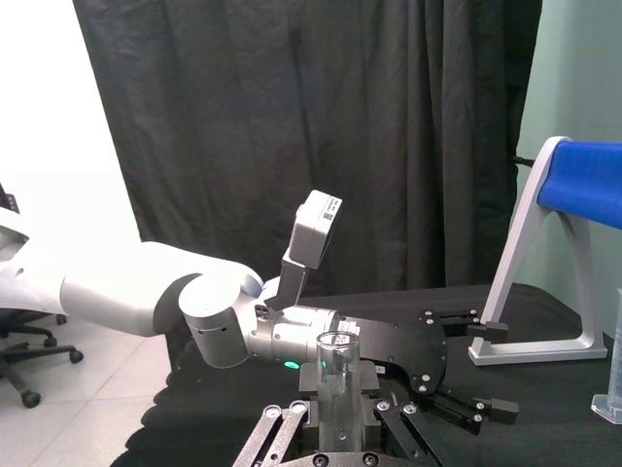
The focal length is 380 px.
Distance between the point at [229, 77] and the point at [493, 89] please
In millimeters, please. Roughly is fine. Just the number. -> 747
Is the camera more than 300 millimetres away from the point at [493, 89]? Yes or no? -> Yes.
From the camera, how far is the point at [470, 415]? In millimeters, please. Roughly is fine. Just the number. -> 276
Please tell me the depth of the point at [229, 77] as seen from the camera. In millimeters, please. Roughly is fine. Just the number. -> 1146
How far does the point at [241, 325] lie from the point of view of this shot? In millimeters, please. Roughly is fine. Just the number. -> 350
